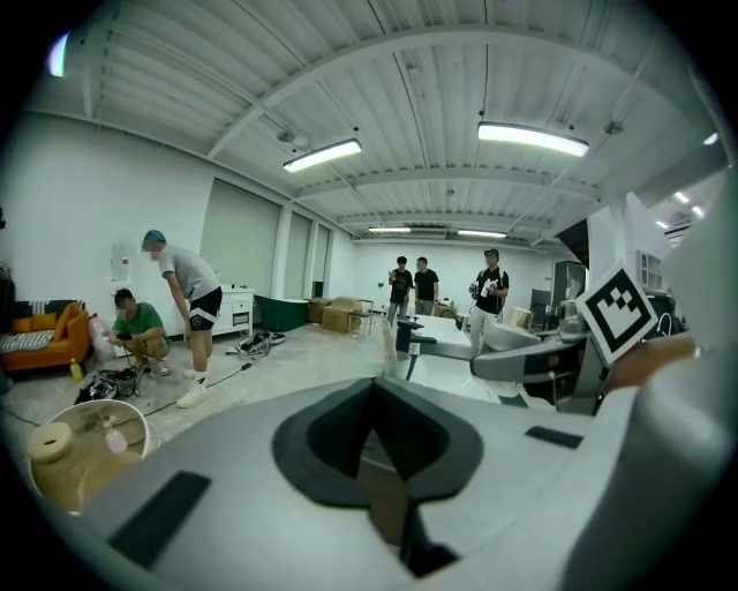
- larger camera distance point [278, 229] or point [352, 278]: point [352, 278]
- viewer distance to point [271, 301]: 2.61 meters
- nearer the camera, point [411, 229] or point [279, 263]: point [279, 263]
- Distance (point [278, 229], point [218, 204]): 1.26 meters
- point [218, 204] camera range: 2.01 meters
- point [518, 242] z distance from camera: 3.81 meters
- est. distance point [352, 278] to point [279, 263]: 2.48 meters
